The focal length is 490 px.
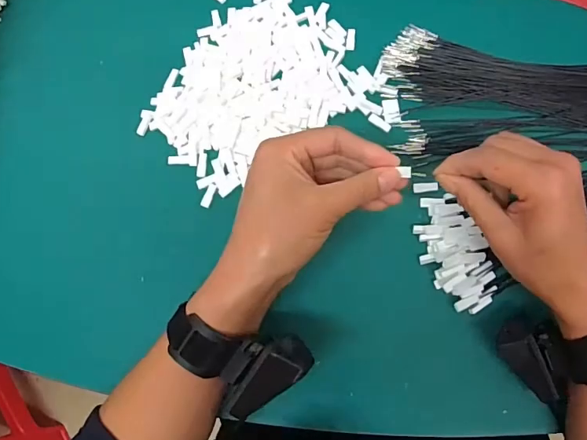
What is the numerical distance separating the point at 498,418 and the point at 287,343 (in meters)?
0.189

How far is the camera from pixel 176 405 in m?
0.304

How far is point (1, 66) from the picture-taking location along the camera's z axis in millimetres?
439

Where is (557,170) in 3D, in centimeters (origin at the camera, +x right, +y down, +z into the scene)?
(14.6, -2.6, 24.0)

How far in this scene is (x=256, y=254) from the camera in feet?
0.941

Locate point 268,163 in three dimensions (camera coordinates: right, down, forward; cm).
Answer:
(-1.6, -3.4, 29.7)

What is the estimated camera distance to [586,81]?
14.27 inches

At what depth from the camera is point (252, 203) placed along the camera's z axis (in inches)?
11.58

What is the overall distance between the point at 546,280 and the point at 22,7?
0.570m

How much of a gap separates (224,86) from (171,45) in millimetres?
74

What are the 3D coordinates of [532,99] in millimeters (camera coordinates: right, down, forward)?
(203, -100, 366)

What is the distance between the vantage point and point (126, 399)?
1.006 feet

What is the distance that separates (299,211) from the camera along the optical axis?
0.288 metres

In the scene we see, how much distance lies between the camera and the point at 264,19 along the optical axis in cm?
40.6

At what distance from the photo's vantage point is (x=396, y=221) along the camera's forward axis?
1.204 ft

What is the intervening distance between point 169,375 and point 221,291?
0.073 meters
